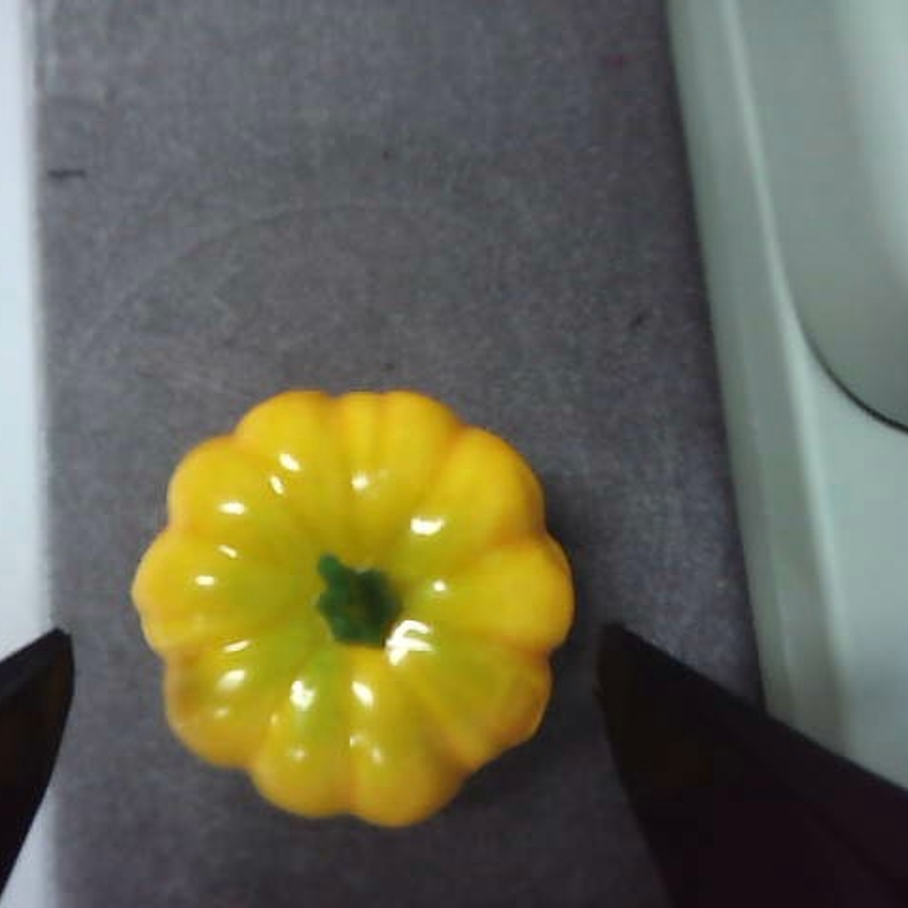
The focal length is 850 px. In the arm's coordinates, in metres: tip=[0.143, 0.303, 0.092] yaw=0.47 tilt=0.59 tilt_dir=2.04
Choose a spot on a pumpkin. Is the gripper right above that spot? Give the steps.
Pumpkin: at (356, 602)
Where the gripper would land: (340, 655)
Offset right in the image ≈ 0.003 m
Offset up in the image ≈ 0.008 m
Image right, in the arm's axes = (cos(yaw), sin(yaw)) = (cos(0.47), sin(0.47)) = (0.892, 0.453)
Image up, in the arm's axes = (-sin(yaw), cos(yaw)) = (-0.453, 0.892)
Move = offset right · image right + offset up · image up = 0.003 · (0.892, 0.453) + 0.008 · (-0.453, 0.892) = (-0.001, 0.008) m
Goal = tip + move = (0.143, 0.303) + (-0.001, 0.008) = (0.142, 0.311) m
Distance to move = √((-0.001)² + 0.008²) = 0.008 m
Lined up (within 0.02 m)? 0.008 < 0.02, so yes
